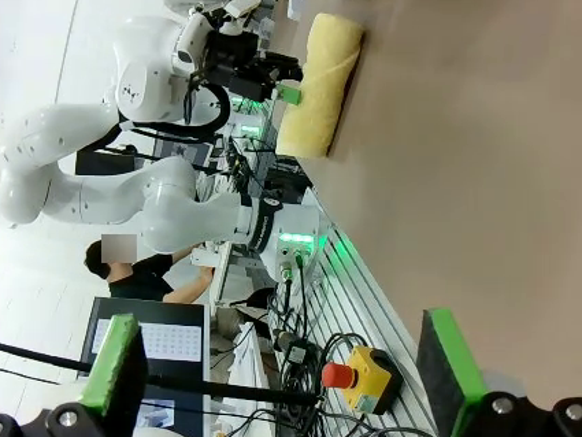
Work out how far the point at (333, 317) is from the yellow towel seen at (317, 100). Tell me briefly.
Approximately 17.6 inches.
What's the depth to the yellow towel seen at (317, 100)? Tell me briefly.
Depth: 27.5 inches.
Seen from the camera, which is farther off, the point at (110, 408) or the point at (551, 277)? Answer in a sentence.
It would be the point at (551, 277).
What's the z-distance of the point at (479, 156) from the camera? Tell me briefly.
Approximately 15.2 inches.
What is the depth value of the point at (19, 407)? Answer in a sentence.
I'd estimate 111.0 inches.
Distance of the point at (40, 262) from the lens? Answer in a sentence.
I'd say 164.1 inches.
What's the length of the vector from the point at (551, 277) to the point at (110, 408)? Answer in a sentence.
That's roughly 10.9 inches.
